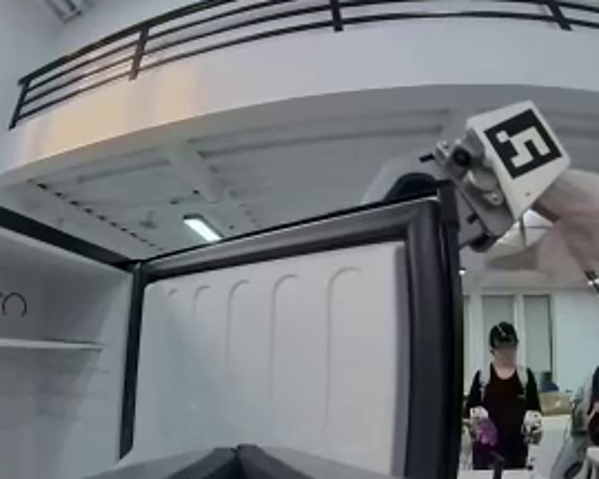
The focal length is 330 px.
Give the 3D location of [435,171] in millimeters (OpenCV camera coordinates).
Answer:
(128, -64, 312)

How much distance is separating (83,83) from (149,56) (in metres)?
0.705

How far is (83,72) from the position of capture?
2.513m

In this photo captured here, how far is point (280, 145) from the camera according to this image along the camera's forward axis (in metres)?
2.596

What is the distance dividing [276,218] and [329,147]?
137.7 centimetres

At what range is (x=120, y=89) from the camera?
2.060 meters

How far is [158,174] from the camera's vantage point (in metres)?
2.909

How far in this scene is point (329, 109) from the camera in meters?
1.839

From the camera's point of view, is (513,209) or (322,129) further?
(322,129)

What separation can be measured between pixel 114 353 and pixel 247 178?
107.59 inches

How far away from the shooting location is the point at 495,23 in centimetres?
192.6

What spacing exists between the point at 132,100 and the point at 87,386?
2.121m

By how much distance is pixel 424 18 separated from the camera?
201.9 cm

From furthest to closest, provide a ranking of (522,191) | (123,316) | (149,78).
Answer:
(149,78) → (123,316) → (522,191)

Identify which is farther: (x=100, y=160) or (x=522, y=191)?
(x=100, y=160)

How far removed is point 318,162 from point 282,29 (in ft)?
3.525

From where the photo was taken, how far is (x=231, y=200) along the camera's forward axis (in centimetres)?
340.9

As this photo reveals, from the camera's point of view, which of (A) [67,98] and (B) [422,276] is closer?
(B) [422,276]

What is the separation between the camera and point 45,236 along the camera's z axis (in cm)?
33.5

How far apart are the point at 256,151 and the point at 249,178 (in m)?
0.419

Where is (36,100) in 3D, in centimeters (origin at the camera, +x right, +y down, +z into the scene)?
(-248.1, -146.4, 257.8)

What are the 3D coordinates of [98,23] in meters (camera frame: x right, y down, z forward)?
(-1.988, -2.381, 2.870)

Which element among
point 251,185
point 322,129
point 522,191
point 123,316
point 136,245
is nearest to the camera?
point 522,191
